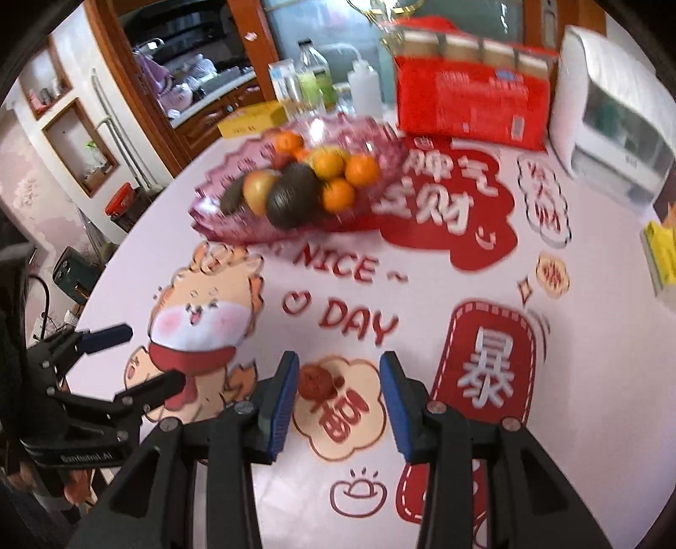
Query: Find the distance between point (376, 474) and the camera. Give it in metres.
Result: Depth: 0.166 metres.
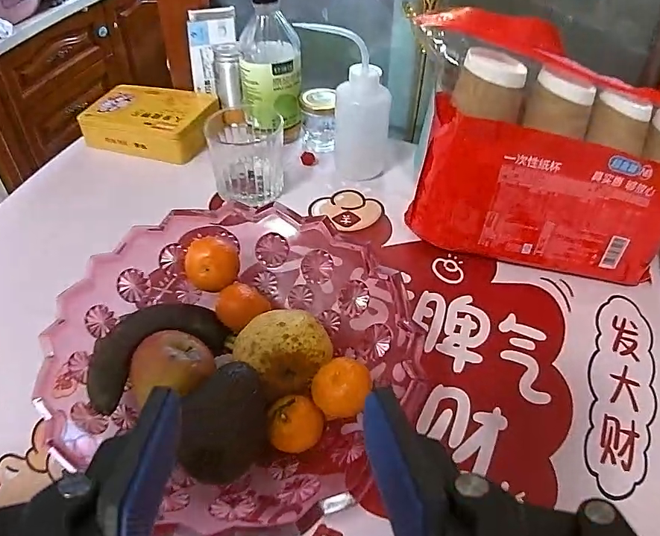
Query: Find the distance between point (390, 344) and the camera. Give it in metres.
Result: Depth: 0.324 metres.
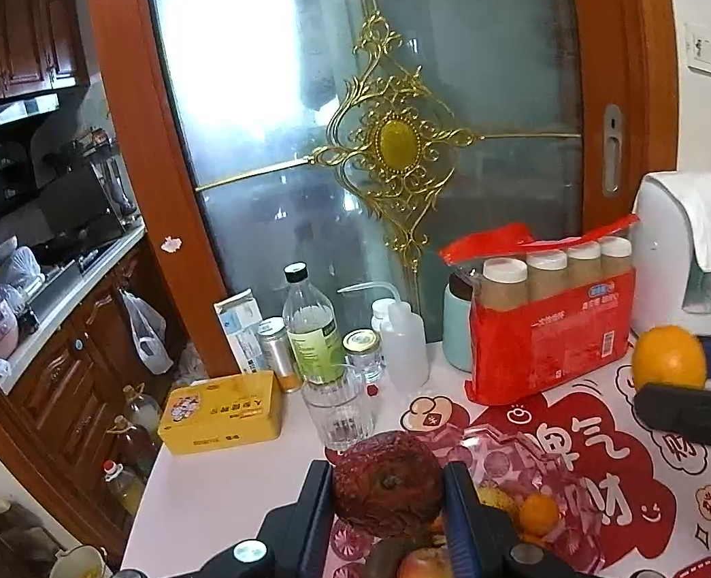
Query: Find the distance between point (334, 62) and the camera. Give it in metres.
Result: Depth: 0.533 metres.
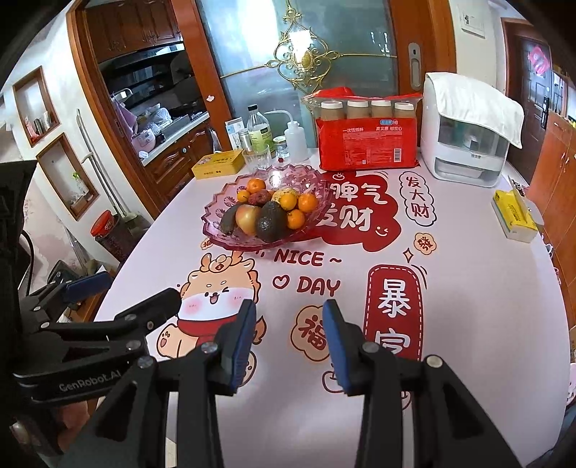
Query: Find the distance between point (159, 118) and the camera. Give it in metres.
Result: Depth: 1.306 metres.
